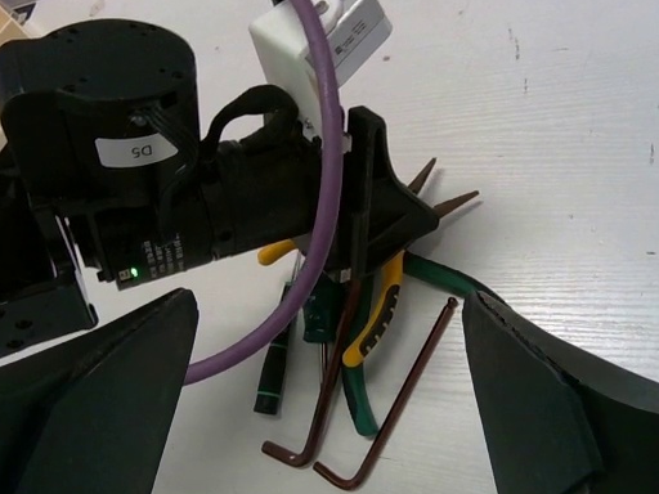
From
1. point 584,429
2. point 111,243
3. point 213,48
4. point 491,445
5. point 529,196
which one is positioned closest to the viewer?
point 584,429

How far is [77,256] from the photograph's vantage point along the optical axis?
0.765ft

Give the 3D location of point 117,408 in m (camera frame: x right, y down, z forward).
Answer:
(-0.043, 0.032, 0.102)

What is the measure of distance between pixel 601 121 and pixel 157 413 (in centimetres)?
34.0

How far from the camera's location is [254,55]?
51.9 centimetres

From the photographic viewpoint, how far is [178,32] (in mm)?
593

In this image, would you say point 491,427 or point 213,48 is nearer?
point 491,427

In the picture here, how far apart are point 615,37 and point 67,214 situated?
37.6 cm

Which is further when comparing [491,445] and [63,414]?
[491,445]

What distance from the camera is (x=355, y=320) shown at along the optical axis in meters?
0.35

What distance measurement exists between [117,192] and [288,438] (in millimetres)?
221

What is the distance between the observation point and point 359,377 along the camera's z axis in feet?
1.10

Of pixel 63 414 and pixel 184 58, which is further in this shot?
pixel 184 58

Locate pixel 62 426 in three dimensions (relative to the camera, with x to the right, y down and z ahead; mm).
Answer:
(-44, 29, 83)

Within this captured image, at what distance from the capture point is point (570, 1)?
1.260ft

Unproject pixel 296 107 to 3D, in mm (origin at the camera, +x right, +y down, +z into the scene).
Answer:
(-16, -68, 247)

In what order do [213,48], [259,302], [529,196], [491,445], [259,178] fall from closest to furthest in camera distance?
[491,445]
[259,178]
[529,196]
[259,302]
[213,48]

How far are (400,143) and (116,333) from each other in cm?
33.0

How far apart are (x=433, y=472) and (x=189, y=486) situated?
18.4cm

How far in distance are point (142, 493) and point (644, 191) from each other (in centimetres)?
32.5

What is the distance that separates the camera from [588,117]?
34.4cm

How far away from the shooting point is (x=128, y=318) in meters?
0.12

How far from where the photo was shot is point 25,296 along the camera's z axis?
0.676 feet
